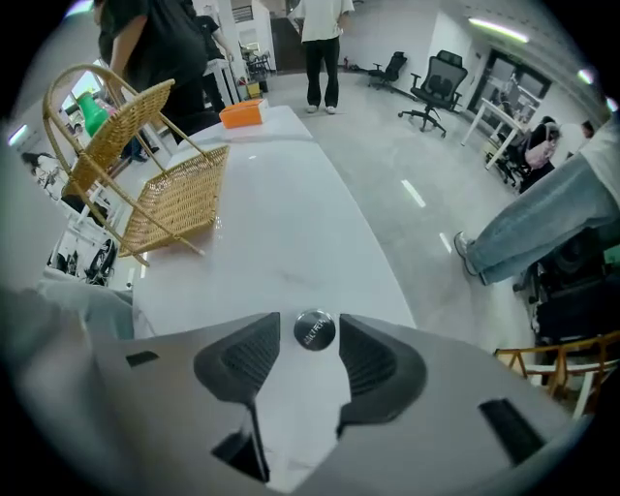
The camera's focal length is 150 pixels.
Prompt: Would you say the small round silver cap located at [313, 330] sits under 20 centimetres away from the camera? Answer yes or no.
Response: yes

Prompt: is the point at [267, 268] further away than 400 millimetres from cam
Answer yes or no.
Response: no

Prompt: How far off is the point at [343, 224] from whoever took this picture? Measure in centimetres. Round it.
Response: 23 centimetres

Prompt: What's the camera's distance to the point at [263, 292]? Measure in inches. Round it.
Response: 7 inches

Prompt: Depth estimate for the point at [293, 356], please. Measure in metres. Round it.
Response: 0.16 metres

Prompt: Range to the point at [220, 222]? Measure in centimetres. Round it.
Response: 24 centimetres

